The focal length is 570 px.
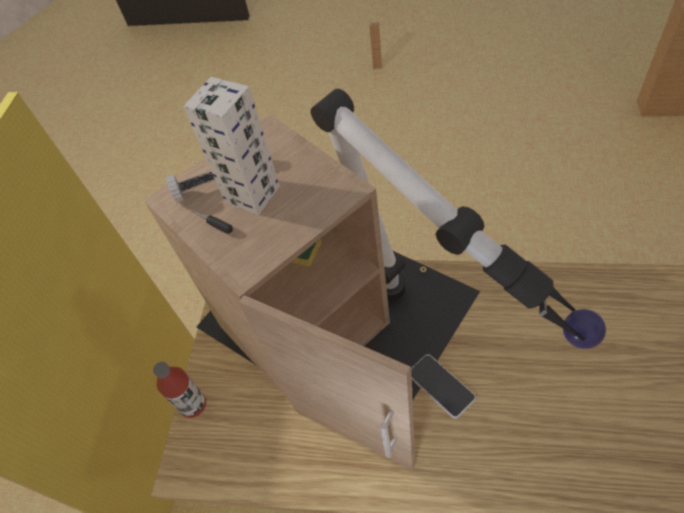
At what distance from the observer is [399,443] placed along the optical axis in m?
1.017

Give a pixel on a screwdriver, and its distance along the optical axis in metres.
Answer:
(216,223), 0.921 metres

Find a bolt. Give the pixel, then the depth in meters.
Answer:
[186,185], 0.963 meters

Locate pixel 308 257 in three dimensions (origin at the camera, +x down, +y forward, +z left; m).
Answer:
(0.003, 1.125, 0.067)

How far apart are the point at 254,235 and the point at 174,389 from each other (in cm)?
41.8

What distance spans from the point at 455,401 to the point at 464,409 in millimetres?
24

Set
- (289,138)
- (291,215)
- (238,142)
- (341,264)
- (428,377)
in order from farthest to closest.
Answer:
(428,377), (341,264), (289,138), (291,215), (238,142)

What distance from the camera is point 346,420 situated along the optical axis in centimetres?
107.1

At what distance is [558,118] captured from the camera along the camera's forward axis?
103.53 inches

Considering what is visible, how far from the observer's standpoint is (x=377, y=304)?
1267 mm

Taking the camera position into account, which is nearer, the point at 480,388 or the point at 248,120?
the point at 248,120

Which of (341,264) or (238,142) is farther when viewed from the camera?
(341,264)

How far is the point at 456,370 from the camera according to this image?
4.059 ft

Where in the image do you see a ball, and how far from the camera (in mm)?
(586, 328), 904 mm

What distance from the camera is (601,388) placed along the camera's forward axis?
3.862ft

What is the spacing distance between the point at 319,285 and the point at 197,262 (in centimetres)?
25.5

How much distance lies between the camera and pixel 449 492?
1096 millimetres

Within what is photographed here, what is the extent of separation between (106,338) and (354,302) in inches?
25.12

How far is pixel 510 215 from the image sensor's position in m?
2.337

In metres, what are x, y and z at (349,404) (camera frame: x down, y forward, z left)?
(0.257, 0.983, -0.013)

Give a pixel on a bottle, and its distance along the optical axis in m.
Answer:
(179,390), 1.142 m
